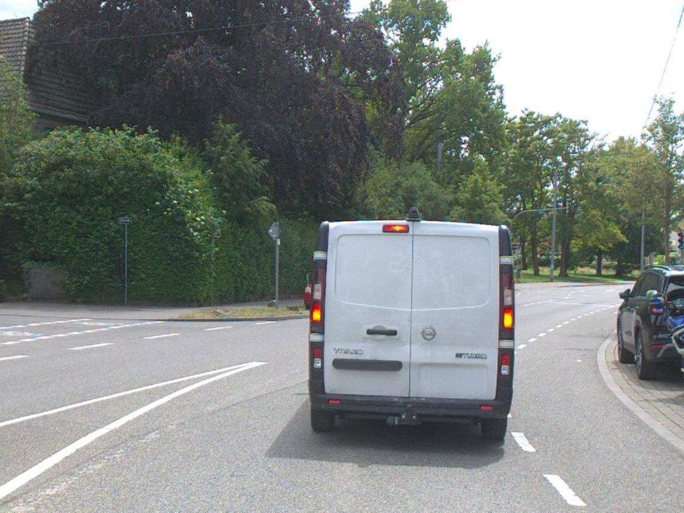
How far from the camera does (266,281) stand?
125 feet

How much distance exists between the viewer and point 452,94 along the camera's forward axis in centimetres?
6436

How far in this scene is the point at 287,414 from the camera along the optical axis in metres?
10.1

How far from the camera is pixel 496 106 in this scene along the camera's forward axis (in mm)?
71671

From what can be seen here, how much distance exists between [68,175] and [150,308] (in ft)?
16.1

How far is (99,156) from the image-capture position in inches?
1254

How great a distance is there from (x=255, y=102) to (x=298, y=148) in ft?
8.91

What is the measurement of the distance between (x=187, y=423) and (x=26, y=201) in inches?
967

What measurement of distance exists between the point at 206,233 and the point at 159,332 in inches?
421

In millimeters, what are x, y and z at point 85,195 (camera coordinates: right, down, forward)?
(-8503, -1927, 31898)

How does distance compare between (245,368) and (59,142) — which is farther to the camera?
(59,142)

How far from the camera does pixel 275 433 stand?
8.91 meters

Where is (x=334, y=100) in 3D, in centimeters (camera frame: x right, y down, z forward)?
(-32, -591, 3860)

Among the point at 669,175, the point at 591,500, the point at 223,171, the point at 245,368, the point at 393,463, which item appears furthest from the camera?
the point at 223,171

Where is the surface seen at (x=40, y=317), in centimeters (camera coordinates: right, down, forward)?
(-842, 163, 2677)

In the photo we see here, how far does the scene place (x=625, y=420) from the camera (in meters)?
10.6

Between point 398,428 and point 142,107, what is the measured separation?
32.6 metres

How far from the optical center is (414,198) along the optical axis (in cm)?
5468

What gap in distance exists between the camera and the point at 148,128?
39241 mm

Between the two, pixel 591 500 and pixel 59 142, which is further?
pixel 59 142

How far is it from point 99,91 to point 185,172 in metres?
8.18

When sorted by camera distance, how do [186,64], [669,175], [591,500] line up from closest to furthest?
[591,500], [669,175], [186,64]

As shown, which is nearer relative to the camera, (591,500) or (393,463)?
(591,500)
